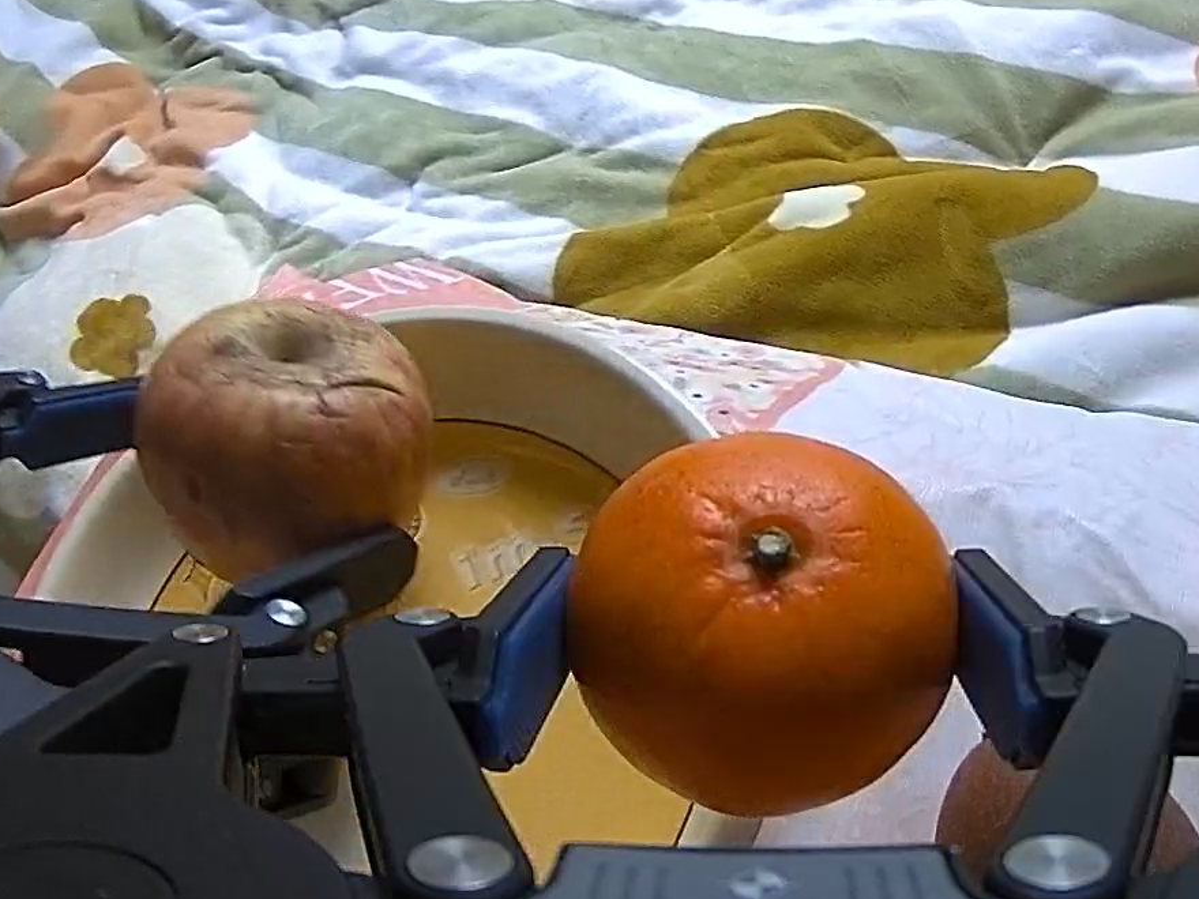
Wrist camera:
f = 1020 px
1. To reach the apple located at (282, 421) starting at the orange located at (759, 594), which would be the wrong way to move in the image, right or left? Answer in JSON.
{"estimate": "right"}
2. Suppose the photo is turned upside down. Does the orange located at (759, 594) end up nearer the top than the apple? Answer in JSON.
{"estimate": "yes"}
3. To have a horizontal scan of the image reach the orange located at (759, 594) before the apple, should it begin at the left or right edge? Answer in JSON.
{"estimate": "right"}
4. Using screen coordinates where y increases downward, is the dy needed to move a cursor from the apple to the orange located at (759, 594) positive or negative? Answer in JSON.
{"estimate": "positive"}
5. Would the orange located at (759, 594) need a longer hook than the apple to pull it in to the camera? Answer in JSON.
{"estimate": "no"}
